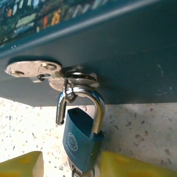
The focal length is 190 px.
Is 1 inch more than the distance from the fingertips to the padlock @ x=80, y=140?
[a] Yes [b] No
a
